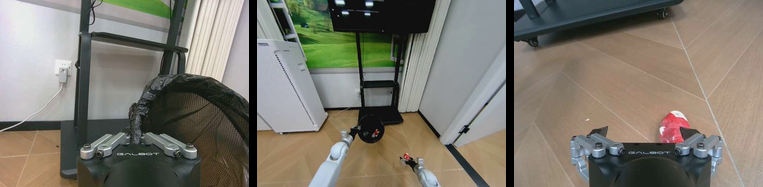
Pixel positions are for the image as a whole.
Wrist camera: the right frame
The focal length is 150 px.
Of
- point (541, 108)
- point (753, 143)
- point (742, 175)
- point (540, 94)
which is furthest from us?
point (540, 94)

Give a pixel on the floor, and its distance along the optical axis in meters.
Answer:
[631, 77], 0.411 meters

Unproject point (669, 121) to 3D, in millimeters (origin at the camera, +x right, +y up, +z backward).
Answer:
(58, -47, -267)

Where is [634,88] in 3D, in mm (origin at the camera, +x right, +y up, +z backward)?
(-5, 14, -382)

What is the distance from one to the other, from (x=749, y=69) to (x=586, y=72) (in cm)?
43.6

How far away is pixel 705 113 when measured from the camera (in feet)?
0.992

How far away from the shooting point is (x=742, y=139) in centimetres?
25.7

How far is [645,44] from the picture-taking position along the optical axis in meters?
0.512

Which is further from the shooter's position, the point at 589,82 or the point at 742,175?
the point at 589,82

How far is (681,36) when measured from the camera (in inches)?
19.79

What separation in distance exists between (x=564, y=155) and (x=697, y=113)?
27.5 cm

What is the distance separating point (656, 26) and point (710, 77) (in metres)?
0.328

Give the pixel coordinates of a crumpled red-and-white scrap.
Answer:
(671,126)

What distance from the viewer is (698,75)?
1.223 ft

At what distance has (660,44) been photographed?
497 millimetres

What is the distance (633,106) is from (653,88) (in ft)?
0.224

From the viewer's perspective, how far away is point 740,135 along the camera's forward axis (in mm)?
262

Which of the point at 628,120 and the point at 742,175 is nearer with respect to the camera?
the point at 742,175

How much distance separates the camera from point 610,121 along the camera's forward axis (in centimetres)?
33.0
